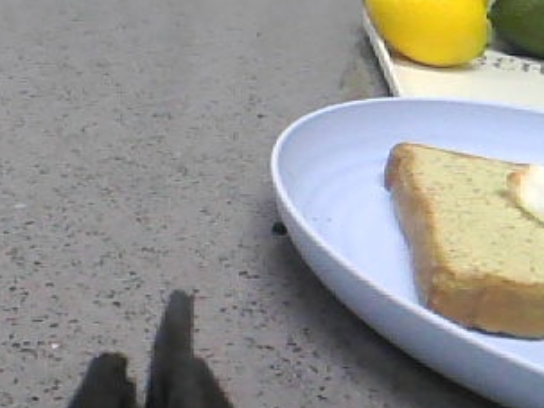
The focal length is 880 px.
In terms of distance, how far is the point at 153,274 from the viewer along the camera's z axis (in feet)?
0.949

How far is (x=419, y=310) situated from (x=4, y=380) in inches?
4.37

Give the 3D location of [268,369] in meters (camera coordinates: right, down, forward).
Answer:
(-0.001, 0.048, 0.255)

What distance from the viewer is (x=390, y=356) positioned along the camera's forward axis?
0.273 m

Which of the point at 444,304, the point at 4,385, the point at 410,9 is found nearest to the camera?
the point at 4,385

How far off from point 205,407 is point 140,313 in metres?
0.170

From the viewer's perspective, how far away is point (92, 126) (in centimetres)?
39.8

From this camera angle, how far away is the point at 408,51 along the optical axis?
56.4 centimetres

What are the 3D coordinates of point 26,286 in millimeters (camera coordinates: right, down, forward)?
(-77, 26, 268)

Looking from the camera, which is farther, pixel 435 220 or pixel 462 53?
pixel 462 53

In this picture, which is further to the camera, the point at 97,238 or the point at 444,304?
the point at 97,238

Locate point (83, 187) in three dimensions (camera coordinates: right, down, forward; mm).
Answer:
(-74, -6, 339)

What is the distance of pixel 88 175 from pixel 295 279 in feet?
0.330

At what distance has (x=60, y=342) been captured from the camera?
0.807 feet

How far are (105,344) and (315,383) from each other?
61 millimetres

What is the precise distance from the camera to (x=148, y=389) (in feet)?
0.412

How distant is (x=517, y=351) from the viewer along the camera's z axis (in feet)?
0.939

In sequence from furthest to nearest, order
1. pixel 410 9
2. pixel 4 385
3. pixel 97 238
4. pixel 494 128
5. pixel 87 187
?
1. pixel 410 9
2. pixel 494 128
3. pixel 87 187
4. pixel 97 238
5. pixel 4 385

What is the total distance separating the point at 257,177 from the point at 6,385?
17.8cm

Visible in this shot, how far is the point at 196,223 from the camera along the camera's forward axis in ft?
1.079

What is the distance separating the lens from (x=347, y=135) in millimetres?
380

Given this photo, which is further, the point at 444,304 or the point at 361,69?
the point at 361,69

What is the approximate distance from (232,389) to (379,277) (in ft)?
0.279
